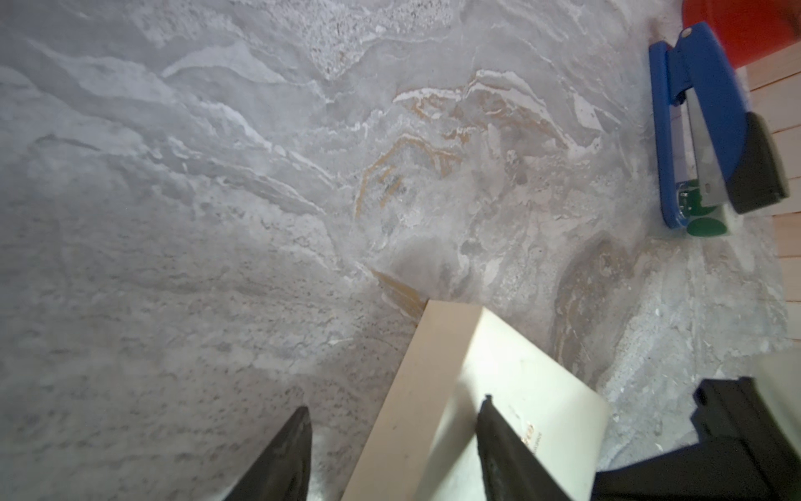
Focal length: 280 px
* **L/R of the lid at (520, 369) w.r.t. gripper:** Right.
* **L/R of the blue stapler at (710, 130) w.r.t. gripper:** Right.
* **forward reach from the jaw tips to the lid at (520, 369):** 1.1 cm.
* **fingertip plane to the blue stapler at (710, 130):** 17.6 cm.
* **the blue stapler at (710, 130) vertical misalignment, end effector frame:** Up by 7.2 cm.
